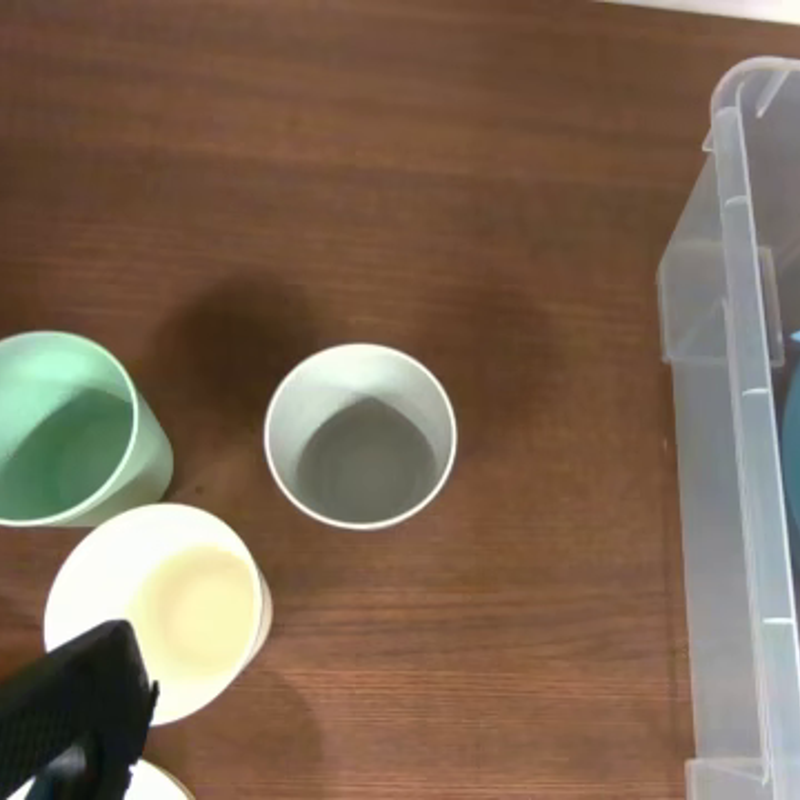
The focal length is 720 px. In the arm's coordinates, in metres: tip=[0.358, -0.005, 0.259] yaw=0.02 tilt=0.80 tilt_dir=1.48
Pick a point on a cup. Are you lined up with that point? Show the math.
Cup: at (50, 452)
Going straight down, the gripper lands at: (433, 654)
Error right in the picture ≈ -0.188 m
Error up in the picture ≈ 0.091 m
Picture right, in the arm's axes = (cos(yaw), sin(yaw)) = (cos(0.02), sin(0.02)) = (1.000, 0.020)
Picture up, in the arm's axes = (-sin(yaw), cos(yaw)) = (-0.020, 1.000)
Move = error right × picture right + error up × picture up = -0.188 × (1.000, 0.020) + 0.091 × (-0.020, 1.000) = (-0.190, 0.087) m
New position = tip + move = (0.358, -0.005) + (-0.190, 0.087) = (0.168, 0.082) m
Distance to move = √((-0.190)² + 0.087²) = 0.209 m
Lined up (within 0.02 m)? 0.209 ≥ 0.02, so no
